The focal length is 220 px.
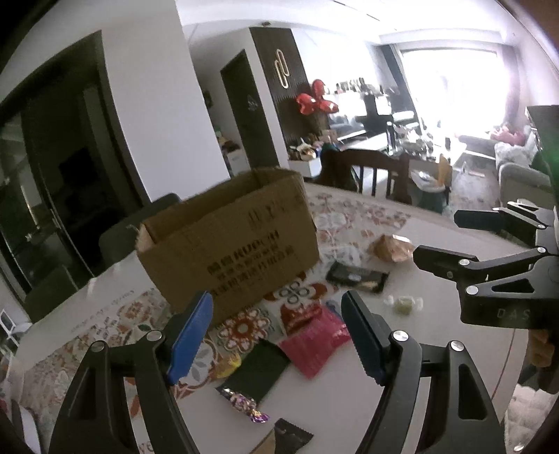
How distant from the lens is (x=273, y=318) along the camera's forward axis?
0.917ft

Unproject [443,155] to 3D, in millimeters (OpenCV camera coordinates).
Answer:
(1374, -672, 1279)

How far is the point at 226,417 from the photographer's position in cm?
16.7

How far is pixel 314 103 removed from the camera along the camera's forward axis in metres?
2.386

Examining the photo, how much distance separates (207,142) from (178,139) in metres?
0.213

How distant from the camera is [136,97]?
94.4 centimetres

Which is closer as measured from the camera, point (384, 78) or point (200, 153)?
point (200, 153)

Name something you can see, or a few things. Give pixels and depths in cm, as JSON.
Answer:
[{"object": "black bar", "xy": [356, 275], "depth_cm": 28.9}, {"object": "pale green wrapped candy", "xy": [403, 303], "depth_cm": 22.3}, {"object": "open cardboard box", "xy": [230, 240], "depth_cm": 25.0}, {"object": "purple foil candy", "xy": [241, 401], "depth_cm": 16.5}, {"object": "pink packet", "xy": [316, 341], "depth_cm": 20.8}, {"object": "dark green packet", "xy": [262, 370], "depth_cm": 20.6}]

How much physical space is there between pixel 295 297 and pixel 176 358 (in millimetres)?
249

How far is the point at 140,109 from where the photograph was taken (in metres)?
0.997

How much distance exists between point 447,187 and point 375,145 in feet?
6.214

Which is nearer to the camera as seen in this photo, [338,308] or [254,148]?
[338,308]

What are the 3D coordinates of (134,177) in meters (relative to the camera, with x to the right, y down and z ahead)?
(-0.922, -0.389, 1.128)

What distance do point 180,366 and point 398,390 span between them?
7.6cm

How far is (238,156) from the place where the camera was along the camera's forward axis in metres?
3.516

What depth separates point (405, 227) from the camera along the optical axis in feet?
1.174

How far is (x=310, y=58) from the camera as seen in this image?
2.267 meters

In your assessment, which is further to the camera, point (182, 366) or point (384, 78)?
point (384, 78)
